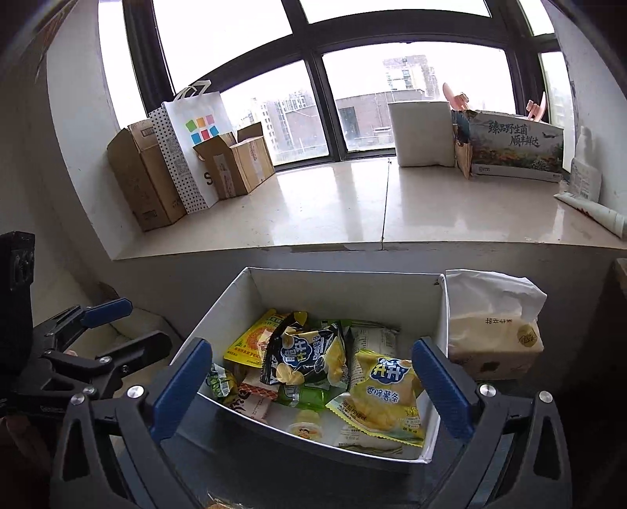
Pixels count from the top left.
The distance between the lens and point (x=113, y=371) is 8.9 cm.
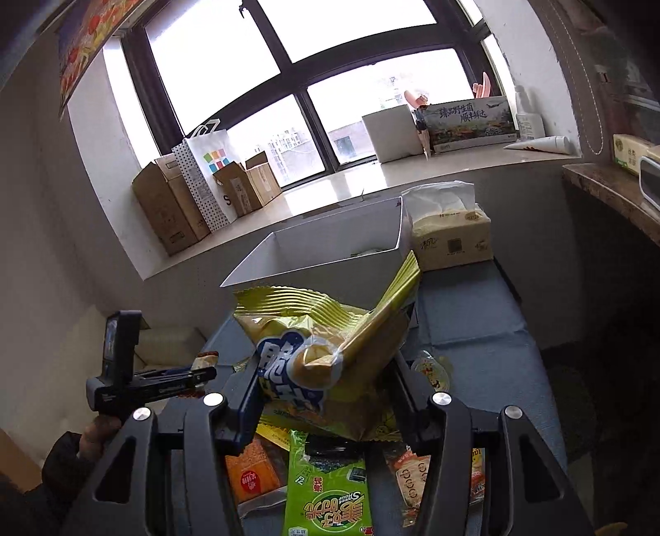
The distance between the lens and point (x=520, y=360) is 20.9 cm.
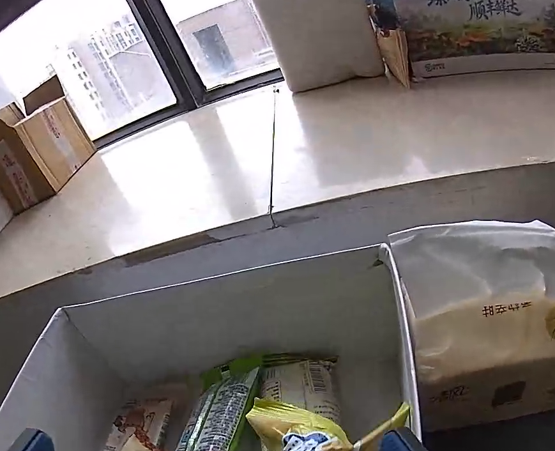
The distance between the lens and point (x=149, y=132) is 76.9 cm.
